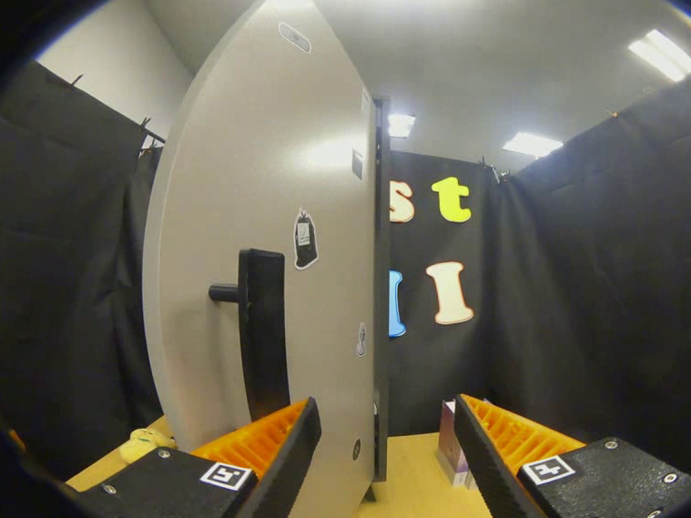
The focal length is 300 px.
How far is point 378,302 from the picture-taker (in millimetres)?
474

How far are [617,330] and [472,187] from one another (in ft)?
3.531

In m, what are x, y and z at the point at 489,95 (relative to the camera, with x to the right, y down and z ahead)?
(1.228, -1.712, 2.006)

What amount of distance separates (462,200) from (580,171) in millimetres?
642

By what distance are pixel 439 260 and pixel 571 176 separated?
715mm

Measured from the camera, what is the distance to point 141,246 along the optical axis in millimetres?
997

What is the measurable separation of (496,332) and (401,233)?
652 mm

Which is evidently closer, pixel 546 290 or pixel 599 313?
pixel 599 313

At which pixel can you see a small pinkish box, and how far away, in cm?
[448,451], 54.3 cm

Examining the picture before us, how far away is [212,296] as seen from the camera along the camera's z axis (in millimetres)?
137

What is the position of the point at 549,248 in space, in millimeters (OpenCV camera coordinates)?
(799, -58, 951)

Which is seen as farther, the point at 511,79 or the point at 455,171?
the point at 511,79

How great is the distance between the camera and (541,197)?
1.020 m

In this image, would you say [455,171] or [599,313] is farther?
[455,171]

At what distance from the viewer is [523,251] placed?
1.096 m

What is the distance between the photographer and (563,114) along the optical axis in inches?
75.51

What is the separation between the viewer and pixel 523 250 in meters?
1.103

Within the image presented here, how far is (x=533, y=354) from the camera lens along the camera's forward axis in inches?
35.54
